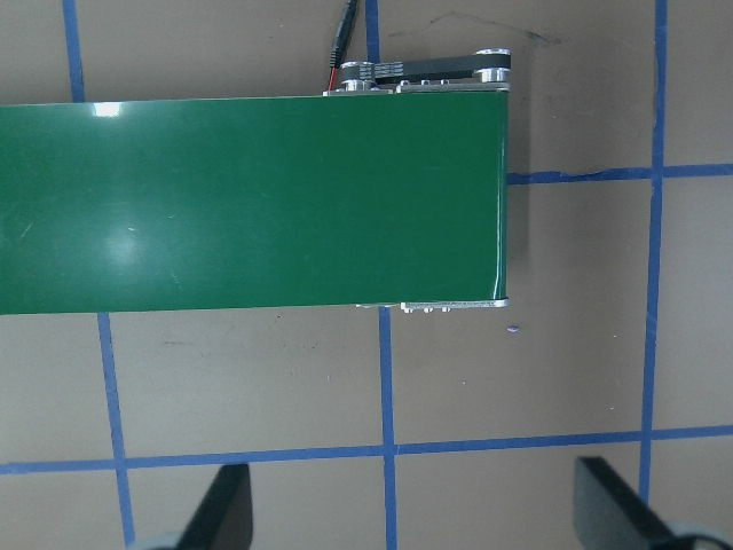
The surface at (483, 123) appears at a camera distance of 375 mm.
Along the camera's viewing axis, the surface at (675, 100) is 443 mm out.
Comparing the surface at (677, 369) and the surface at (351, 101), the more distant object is the surface at (677, 369).
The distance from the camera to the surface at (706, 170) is 452 mm.
